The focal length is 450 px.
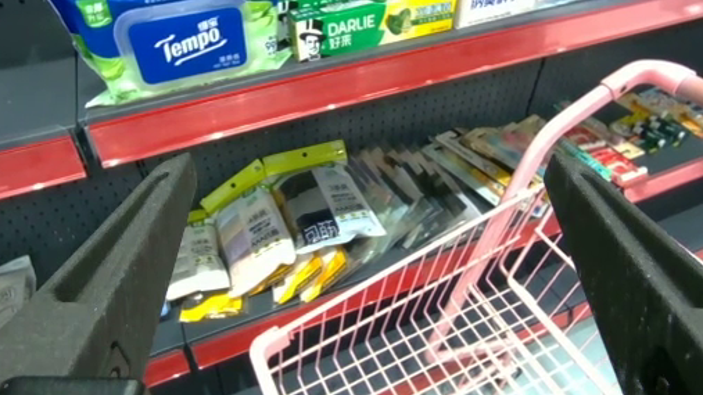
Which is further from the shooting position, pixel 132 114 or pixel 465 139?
pixel 465 139

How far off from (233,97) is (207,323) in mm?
443

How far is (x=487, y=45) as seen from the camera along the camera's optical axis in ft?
1.785

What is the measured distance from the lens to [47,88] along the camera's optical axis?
438 mm

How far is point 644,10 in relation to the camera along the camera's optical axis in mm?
628

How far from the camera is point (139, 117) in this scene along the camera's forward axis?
0.402m

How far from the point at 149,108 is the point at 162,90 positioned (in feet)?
0.069

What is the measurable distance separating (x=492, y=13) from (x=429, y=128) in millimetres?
448

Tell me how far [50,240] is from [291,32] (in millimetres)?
621

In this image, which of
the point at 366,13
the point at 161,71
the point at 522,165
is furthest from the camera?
the point at 522,165

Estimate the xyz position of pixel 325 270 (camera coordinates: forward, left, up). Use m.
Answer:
(0.774, 0.043, -0.123)

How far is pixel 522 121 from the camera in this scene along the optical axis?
109.6cm

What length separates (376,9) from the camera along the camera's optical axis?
1.562ft

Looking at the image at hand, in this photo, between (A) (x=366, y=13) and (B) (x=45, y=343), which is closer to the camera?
(B) (x=45, y=343)

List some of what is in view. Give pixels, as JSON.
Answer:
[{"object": "cart", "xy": [447, 338]}]

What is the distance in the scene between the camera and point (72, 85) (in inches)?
17.48

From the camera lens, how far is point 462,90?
0.972 meters

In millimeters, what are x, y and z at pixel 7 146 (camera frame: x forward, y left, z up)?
(371, 290, 43)
